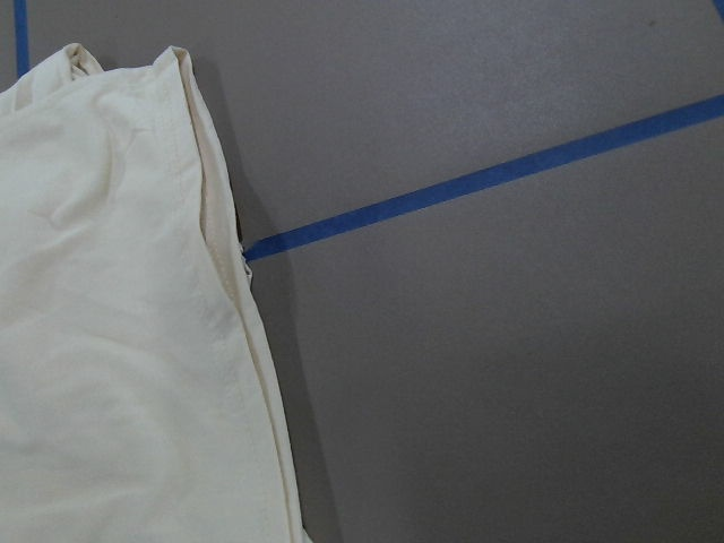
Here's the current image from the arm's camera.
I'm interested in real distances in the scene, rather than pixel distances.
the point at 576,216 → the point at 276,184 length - 15 cm
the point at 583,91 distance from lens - 26 cm
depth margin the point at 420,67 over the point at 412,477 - 5 cm
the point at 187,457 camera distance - 26 cm
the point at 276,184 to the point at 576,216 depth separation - 4 cm
